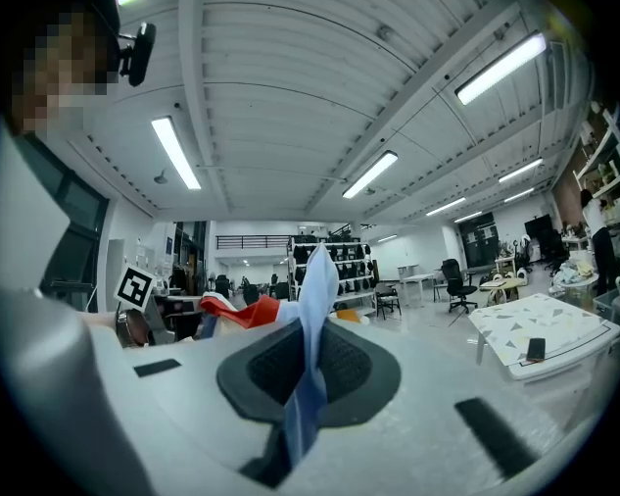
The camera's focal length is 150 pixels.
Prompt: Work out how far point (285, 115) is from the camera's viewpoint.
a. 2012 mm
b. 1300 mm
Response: b

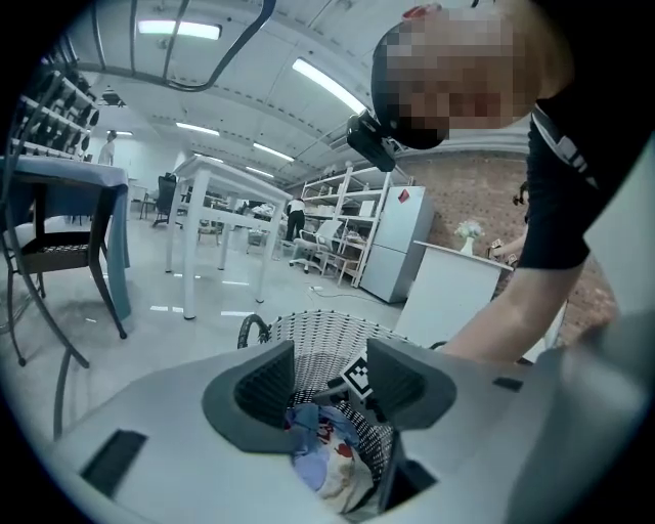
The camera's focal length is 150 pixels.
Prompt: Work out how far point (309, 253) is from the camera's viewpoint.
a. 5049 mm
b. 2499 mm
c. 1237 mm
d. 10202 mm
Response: b

